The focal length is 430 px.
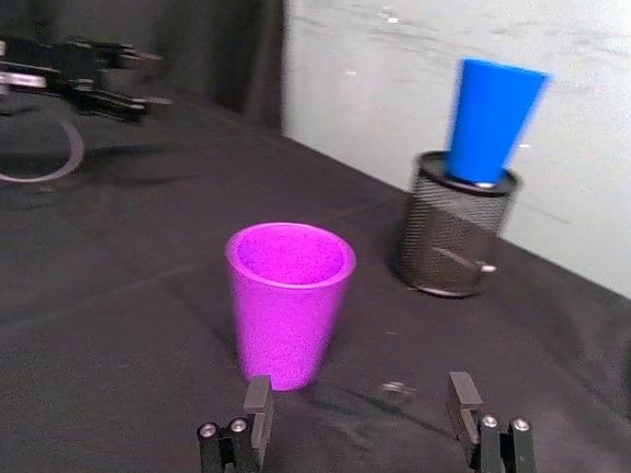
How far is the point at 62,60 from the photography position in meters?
0.377

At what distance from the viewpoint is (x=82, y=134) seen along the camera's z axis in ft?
1.863

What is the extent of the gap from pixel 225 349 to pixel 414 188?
0.190 meters

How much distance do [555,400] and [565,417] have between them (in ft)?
0.044

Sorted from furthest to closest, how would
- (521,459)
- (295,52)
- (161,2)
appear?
1. (295,52)
2. (161,2)
3. (521,459)

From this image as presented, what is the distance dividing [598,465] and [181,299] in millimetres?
275

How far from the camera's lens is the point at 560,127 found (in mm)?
636

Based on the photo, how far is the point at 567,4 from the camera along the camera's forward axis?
593 millimetres

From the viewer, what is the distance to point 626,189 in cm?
59.0

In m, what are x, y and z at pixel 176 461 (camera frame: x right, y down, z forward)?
(-0.066, 0.107, 0.204)

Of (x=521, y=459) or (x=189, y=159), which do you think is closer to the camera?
(x=521, y=459)

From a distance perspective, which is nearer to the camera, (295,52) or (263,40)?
(263,40)

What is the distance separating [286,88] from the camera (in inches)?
42.28

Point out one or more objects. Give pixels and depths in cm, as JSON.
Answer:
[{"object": "wall", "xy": [571, 147], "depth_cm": 63.1}]

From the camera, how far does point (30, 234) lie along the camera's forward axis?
1.156 ft

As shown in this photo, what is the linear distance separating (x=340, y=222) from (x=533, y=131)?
411 millimetres

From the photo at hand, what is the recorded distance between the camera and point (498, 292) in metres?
0.369

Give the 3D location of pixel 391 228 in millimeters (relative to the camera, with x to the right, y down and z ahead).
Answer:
(80, -8, 452)
